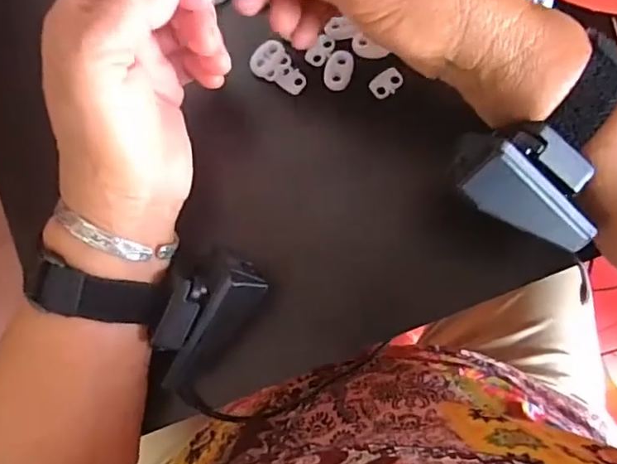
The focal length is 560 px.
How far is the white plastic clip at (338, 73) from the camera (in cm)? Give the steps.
Endpoints: (338, 49), (338, 91)
Physical size ≈ 2.4 cm
Apparent size = 91 - 49 = 42 px
Distance = focal length * physical size / apparent size = 560 * 2.4 / 42 = 32.0 cm
